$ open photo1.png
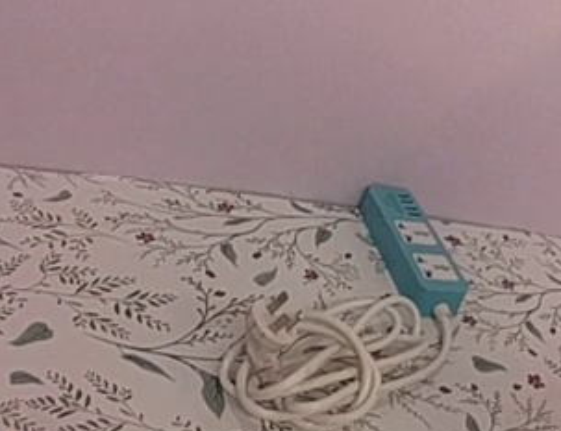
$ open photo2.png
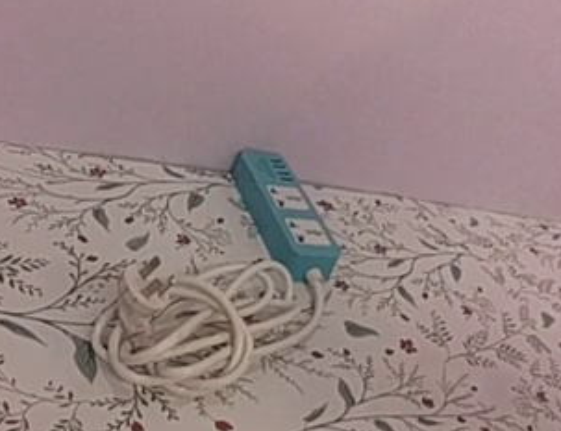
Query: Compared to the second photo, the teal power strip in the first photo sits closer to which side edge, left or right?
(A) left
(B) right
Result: (B)
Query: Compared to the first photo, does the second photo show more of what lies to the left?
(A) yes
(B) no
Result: (B)
